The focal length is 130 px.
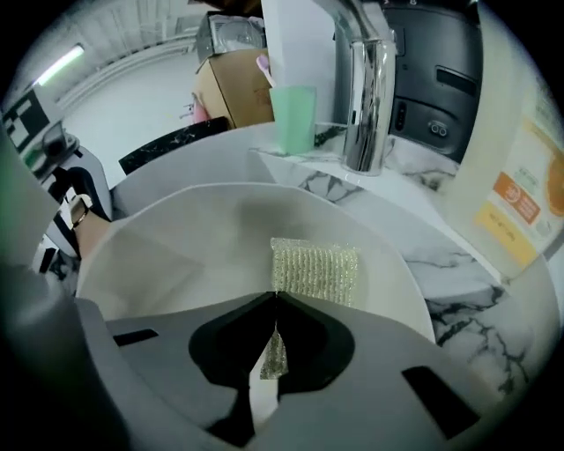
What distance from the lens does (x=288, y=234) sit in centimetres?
17.0

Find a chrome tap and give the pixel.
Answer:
[366, 97]

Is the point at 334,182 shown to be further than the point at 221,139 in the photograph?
No

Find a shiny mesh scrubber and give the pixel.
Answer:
[312,269]

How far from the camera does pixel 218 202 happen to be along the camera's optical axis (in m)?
0.146

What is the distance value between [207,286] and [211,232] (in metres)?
0.073

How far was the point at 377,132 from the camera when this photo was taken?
0.095 meters

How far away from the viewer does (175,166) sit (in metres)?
0.171

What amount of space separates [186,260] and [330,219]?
0.584 feet

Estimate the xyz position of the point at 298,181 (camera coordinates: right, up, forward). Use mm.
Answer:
(24, 59, 174)

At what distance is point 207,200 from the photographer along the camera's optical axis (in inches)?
5.53

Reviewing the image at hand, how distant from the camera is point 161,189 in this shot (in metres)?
0.172

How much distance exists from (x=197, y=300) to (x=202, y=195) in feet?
0.441

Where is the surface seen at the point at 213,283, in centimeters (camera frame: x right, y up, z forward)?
(-8.9, -7.7, 16.0)

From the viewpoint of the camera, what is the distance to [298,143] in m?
0.174

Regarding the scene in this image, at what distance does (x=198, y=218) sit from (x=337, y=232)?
159mm

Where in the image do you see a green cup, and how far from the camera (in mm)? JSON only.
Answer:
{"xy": [294, 116], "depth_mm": 146}

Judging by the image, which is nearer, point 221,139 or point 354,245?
point 354,245

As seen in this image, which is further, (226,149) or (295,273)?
(226,149)

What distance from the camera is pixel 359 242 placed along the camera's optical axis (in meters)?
0.127
